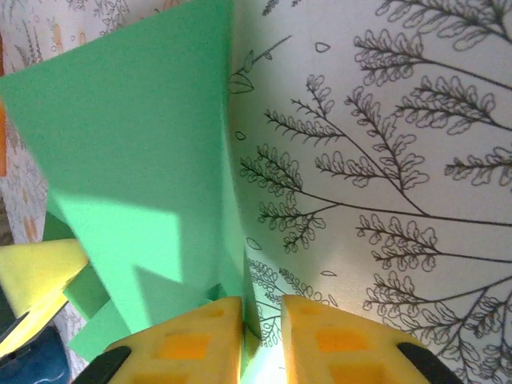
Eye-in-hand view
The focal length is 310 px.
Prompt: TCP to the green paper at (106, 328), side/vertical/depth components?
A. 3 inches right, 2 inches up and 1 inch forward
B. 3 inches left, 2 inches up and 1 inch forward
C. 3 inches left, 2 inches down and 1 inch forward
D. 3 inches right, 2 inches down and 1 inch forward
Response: C.

